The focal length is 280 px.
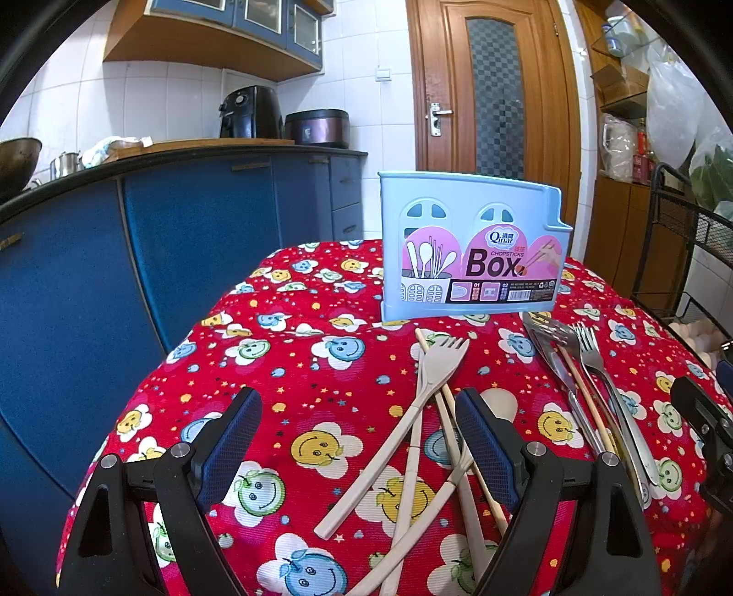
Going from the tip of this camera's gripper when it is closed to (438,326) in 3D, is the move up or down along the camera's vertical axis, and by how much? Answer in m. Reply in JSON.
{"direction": "up", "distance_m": 0.025}

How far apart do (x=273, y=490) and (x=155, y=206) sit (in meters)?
0.52

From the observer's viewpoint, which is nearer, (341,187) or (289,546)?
(289,546)

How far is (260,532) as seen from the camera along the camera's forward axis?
0.318 ft

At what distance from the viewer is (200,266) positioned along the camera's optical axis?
1.777 feet

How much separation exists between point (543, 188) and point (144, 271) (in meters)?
0.60

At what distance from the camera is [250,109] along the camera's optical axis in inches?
29.60

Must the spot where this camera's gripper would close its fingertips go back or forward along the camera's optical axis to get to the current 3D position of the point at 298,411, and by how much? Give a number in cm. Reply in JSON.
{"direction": "forward", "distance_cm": 3.8}

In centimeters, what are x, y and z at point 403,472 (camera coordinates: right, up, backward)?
(2.2, -8.1, -12.8)

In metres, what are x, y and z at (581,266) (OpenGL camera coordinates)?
(0.391, 0.084, -0.385)

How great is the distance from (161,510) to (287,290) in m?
0.32

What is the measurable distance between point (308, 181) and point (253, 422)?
95.6 cm

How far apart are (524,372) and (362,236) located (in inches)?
55.67

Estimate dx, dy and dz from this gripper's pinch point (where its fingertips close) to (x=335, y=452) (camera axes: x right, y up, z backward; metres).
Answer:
(-0.014, -0.040, -0.011)

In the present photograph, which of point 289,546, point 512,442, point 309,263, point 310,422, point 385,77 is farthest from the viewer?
point 385,77

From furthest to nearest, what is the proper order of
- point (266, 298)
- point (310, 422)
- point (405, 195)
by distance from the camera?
point (266, 298)
point (405, 195)
point (310, 422)

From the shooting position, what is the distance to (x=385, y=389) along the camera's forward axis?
18.6 cm

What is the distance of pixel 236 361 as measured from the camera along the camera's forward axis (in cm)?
20.5

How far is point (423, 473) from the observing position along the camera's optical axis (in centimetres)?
12.7

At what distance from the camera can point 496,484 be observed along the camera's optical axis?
0.220 ft

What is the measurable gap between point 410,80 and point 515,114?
0.55 metres

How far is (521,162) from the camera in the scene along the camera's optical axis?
1.07 meters

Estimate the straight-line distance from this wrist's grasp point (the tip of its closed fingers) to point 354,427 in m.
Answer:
0.04

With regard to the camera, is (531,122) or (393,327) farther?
(531,122)

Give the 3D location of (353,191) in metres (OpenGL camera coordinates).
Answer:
(-0.035, 0.604, -1.310)

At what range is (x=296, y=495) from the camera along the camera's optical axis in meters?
0.12

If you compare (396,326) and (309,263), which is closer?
(396,326)
